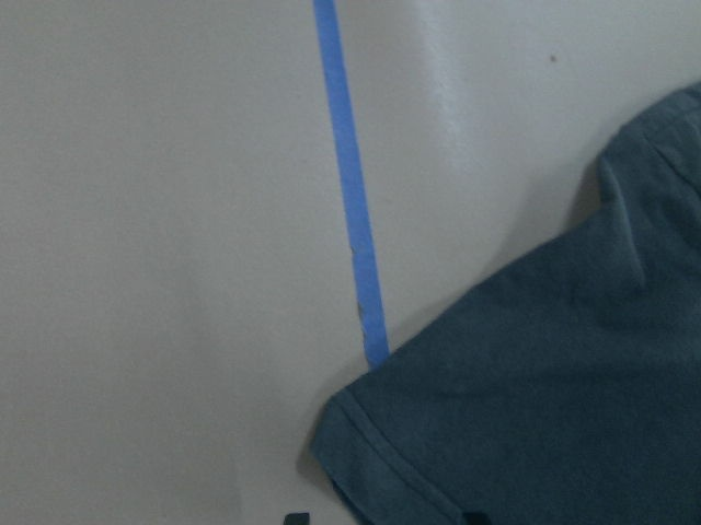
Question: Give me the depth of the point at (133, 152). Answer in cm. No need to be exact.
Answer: 19

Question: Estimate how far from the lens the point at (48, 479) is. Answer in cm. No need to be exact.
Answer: 16

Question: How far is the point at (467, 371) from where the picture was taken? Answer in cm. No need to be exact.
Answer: 20

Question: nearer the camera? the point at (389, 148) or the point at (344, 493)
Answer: point at (344, 493)

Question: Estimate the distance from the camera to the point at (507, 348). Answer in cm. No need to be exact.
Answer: 21

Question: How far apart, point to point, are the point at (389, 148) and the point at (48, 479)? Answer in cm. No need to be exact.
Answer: 18

